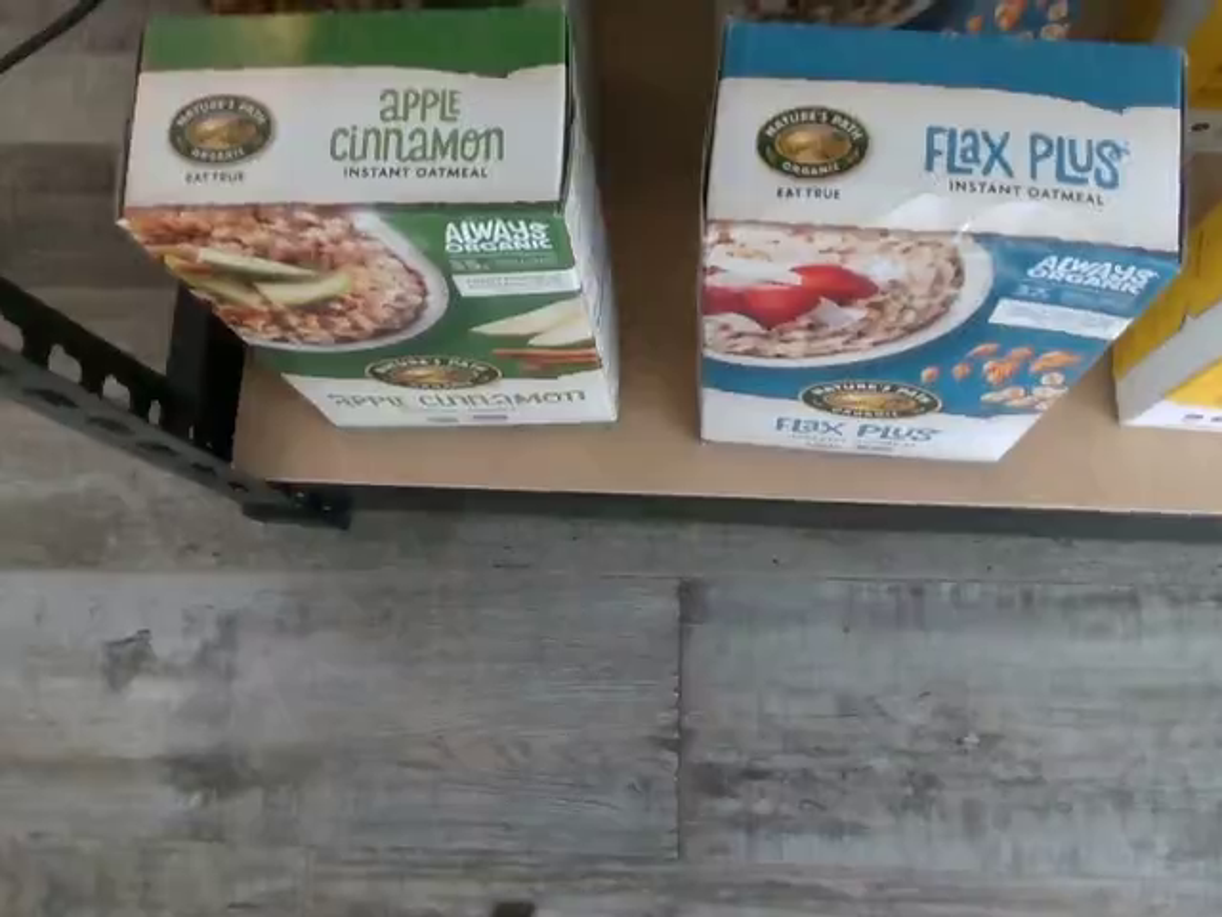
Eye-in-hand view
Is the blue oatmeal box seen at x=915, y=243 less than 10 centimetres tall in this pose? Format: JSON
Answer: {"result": false}
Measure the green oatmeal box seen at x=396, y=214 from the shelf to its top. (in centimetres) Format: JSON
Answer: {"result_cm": 20.2}
